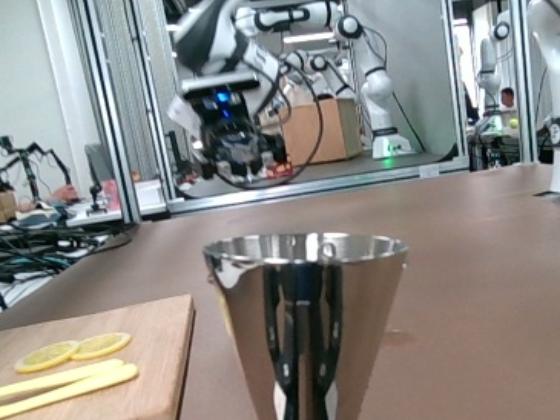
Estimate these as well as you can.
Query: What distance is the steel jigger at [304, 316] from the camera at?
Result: 11.4 cm from the camera.
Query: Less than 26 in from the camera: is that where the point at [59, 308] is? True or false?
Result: False.
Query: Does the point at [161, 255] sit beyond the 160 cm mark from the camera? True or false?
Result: False.
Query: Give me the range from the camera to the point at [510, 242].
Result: 78.9 cm or so.
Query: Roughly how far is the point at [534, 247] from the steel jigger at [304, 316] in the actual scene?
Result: About 71.4 cm, straight-line.
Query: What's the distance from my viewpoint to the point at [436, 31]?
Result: It's 242.6 cm away.
